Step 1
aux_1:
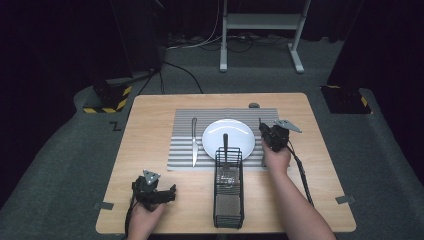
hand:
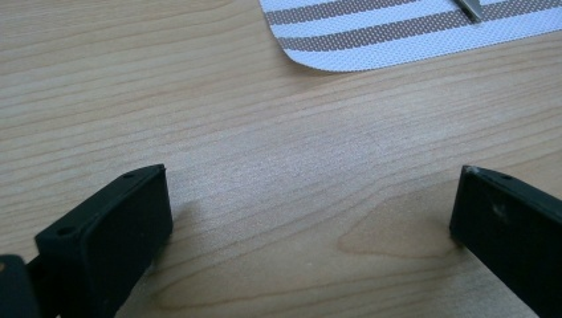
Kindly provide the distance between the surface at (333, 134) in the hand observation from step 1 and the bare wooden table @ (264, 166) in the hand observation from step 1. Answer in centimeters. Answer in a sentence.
I'd say 3.0 cm.
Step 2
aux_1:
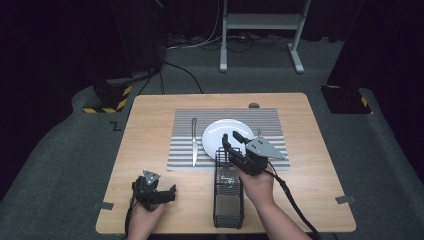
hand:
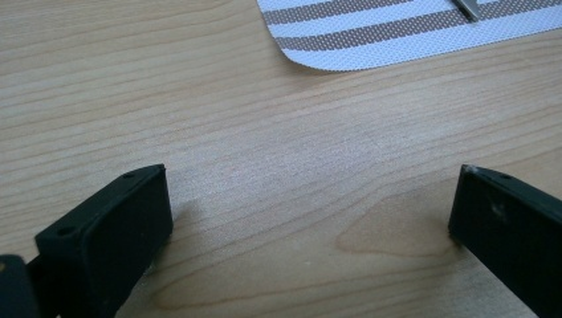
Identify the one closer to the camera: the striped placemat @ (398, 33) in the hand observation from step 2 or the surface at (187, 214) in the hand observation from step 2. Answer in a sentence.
The surface at (187, 214) in the hand observation from step 2 is nearer.
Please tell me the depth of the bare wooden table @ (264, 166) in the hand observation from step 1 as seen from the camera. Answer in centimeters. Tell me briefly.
10.7 cm from the camera.
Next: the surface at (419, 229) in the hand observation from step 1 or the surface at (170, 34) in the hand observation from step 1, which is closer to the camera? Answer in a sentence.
The nearer one is the surface at (419, 229) in the hand observation from step 1.
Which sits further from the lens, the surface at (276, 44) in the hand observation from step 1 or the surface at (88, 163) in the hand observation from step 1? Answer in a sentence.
My answer is the surface at (276, 44) in the hand observation from step 1.
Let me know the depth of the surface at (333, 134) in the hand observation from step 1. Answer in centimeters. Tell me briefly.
11.3 cm.
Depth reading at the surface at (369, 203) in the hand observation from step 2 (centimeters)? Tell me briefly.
Roughly 10.1 cm.
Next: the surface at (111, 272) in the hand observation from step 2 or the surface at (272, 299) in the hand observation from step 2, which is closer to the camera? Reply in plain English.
Looks like the surface at (111, 272) in the hand observation from step 2.
